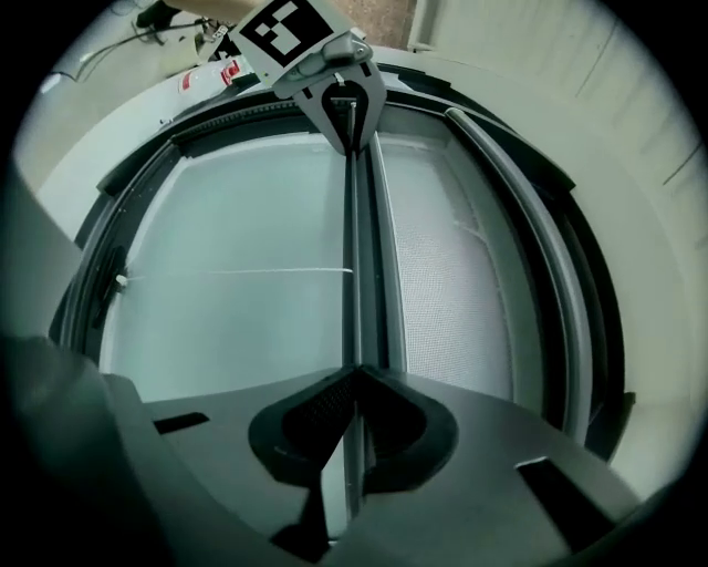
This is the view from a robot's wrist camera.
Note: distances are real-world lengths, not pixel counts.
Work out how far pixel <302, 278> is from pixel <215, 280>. 13.2 centimeters
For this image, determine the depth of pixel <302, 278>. 19.0 centimeters
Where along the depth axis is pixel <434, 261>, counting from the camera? 22.4 centimeters
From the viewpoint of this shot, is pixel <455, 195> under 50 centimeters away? Yes
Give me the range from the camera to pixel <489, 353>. 18.4 centimeters
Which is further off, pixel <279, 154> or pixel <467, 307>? Pixel <279, 154>
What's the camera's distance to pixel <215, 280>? 19.1 centimeters
